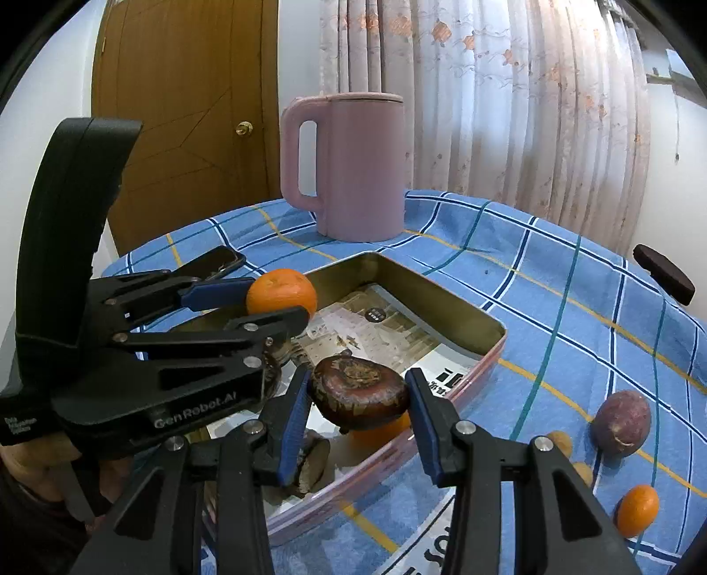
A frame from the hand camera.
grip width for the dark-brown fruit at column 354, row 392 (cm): 4.1
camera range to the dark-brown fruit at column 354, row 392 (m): 0.101
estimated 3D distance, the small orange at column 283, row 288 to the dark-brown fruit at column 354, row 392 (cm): 8.8
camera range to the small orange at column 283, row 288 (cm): 16.3
